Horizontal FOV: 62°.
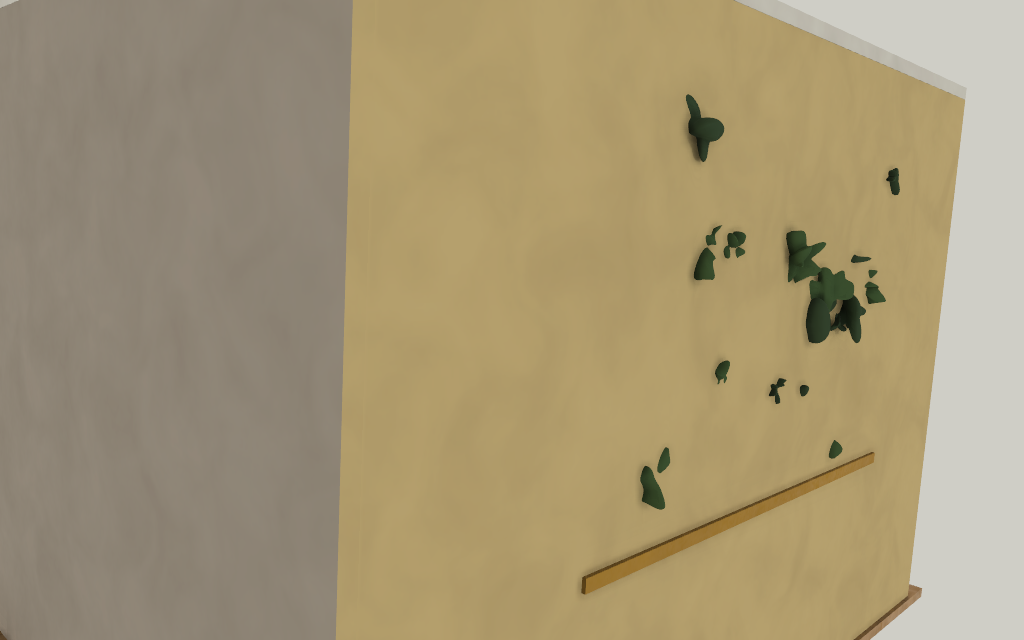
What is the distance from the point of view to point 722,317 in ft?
9.374

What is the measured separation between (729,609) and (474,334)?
5.885 feet

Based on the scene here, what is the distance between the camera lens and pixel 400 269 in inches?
72.26

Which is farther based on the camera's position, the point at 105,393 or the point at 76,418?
the point at 76,418

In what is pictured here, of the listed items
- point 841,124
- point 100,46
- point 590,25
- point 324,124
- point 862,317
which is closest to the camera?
point 324,124

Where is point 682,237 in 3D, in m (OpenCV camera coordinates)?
(0.528, -0.256, 2.620)

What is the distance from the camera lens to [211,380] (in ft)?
7.491

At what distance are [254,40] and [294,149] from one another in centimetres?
32.0

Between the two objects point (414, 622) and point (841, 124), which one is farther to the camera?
point (841, 124)

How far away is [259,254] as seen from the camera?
2073mm

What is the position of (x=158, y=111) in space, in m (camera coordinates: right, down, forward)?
(-1.011, -0.596, 2.417)

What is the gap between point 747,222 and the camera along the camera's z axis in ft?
9.512

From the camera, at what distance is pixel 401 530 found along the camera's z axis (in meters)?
1.932

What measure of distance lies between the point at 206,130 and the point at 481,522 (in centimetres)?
124.7

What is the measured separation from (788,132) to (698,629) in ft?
5.920

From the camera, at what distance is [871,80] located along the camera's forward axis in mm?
3494

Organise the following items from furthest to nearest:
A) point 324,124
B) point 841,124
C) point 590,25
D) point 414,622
1. point 841,124
2. point 590,25
3. point 414,622
4. point 324,124

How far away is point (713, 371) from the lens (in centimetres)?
285.9

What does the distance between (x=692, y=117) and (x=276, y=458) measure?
155.9 cm

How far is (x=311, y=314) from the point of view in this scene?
6.326 ft

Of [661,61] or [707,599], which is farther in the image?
[707,599]

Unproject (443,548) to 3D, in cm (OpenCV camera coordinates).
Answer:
(-16.5, 55.1, 203.6)

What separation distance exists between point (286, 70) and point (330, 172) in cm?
29.7
